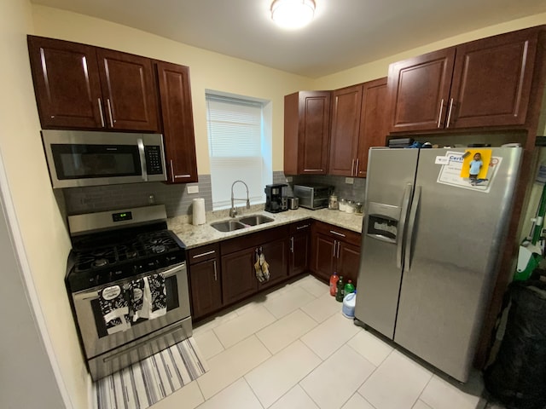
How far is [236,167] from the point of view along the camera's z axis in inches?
114

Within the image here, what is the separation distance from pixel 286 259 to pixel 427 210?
1562mm

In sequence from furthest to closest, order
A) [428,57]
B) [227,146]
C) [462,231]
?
[227,146], [428,57], [462,231]

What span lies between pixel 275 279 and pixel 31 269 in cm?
207

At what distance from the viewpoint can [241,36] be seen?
2.01 m

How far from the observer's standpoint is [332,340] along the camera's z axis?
1946 mm

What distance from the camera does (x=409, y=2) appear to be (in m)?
1.54

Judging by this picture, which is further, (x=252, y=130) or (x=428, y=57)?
(x=252, y=130)

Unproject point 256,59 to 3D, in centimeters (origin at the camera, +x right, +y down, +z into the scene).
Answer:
(-19, -166, 253)

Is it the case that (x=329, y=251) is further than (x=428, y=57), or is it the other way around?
(x=329, y=251)

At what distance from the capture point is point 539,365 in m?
1.30

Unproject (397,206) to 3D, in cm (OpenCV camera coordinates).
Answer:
(94, 2, 168)

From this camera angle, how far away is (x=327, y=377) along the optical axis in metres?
1.62

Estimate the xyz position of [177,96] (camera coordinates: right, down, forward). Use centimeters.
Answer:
(-81, -92, 188)

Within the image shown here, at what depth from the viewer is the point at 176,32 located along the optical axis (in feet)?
6.41

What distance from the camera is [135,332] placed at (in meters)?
1.66

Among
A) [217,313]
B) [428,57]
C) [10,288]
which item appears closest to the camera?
[10,288]

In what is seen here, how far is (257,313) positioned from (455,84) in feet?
8.44

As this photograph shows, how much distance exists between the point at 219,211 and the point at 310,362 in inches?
67.8

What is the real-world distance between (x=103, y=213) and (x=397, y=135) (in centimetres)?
276

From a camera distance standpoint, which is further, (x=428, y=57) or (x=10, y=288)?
(x=428, y=57)

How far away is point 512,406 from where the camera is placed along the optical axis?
1.40 meters

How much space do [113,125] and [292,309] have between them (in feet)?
7.49
